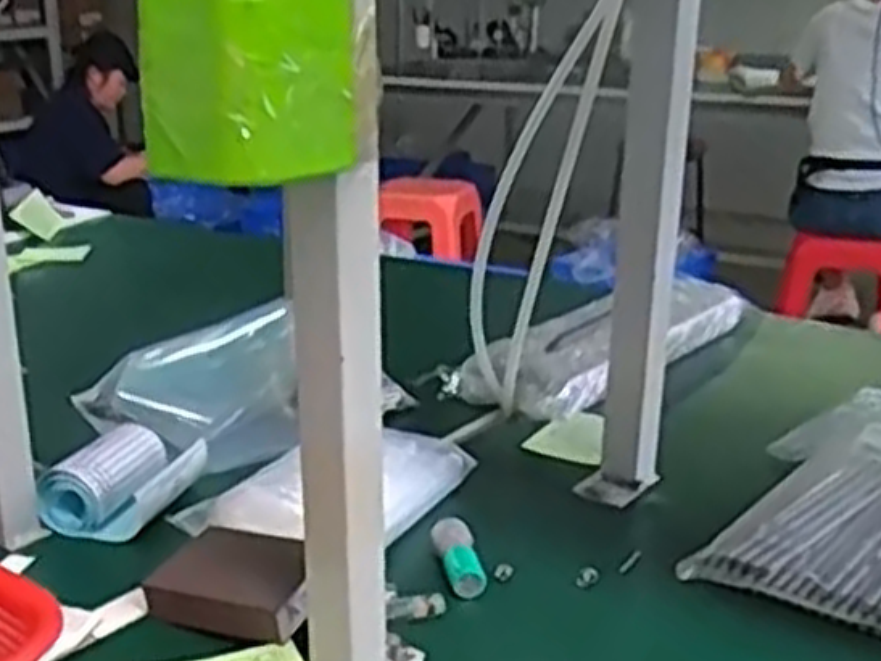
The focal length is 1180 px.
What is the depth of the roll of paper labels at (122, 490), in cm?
84.3
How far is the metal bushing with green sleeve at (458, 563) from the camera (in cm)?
73.4
